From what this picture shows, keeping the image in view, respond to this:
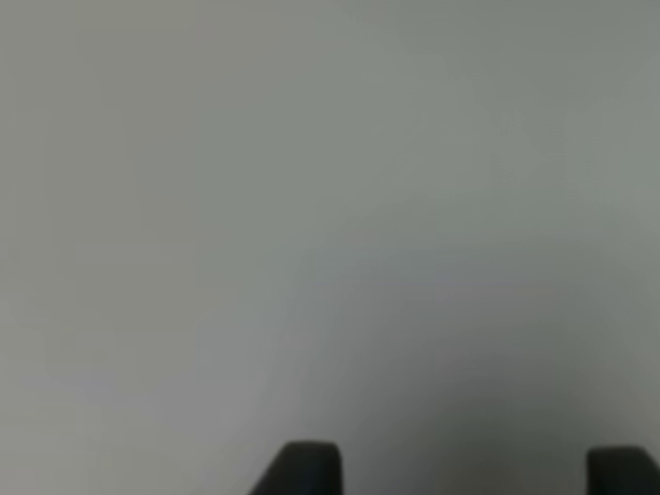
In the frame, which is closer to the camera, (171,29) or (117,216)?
(117,216)

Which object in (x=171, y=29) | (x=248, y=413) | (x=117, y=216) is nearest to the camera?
(x=248, y=413)

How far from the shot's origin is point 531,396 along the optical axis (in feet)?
1.253

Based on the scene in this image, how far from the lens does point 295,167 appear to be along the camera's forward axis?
0.430 meters

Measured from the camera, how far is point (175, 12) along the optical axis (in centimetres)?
46.8

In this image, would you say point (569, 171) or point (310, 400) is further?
point (569, 171)

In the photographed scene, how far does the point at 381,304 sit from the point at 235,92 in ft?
0.354

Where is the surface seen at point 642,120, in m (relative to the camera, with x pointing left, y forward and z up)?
(-0.122, 0.435, 0.050)

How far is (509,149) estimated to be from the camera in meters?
0.431

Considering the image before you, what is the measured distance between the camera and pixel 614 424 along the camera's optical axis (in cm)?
37.6

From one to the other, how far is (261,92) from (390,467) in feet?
0.520

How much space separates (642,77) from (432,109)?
0.087 metres

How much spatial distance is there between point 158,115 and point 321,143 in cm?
6.3

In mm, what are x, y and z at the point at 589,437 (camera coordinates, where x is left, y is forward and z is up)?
(-86, 374, -63)

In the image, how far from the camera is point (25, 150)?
1.435 feet

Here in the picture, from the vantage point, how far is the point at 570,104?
17.33 inches

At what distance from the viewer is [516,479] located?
0.369 m

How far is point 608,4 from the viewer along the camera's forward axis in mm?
464

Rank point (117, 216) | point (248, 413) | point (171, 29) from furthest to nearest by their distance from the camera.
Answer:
point (171, 29) > point (117, 216) > point (248, 413)

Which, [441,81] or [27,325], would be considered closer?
[27,325]

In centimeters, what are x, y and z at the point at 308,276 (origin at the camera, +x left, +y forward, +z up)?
(0.8, 40.7, -1.0)

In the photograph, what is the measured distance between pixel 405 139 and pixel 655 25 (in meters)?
0.119

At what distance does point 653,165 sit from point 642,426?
0.347ft
